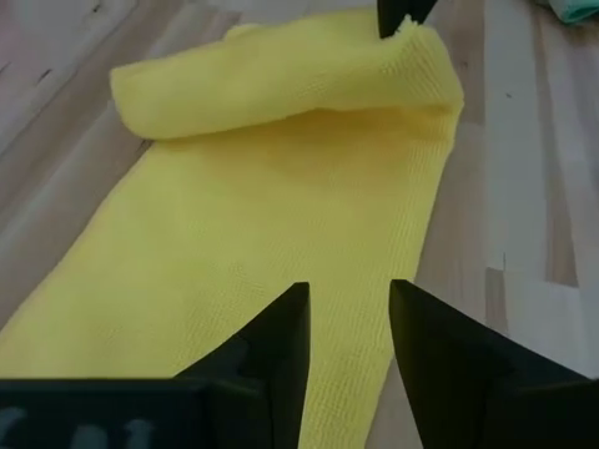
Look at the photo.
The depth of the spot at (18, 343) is 0.164 metres.
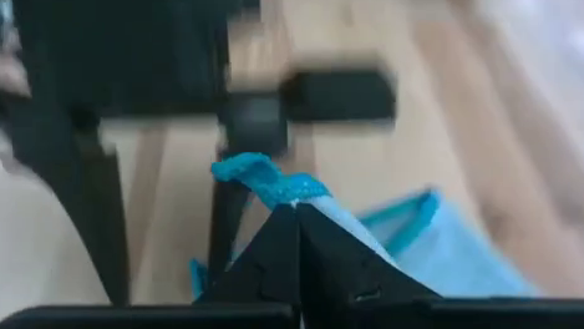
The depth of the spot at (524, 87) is 0.302 metres.
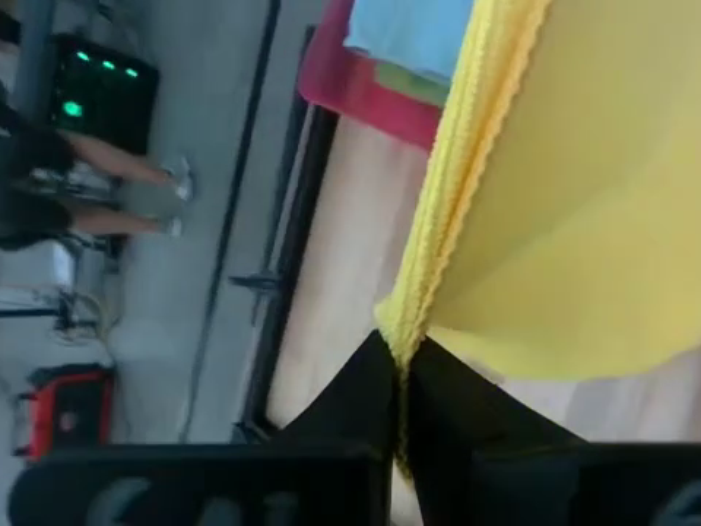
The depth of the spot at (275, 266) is 0.484 metres.
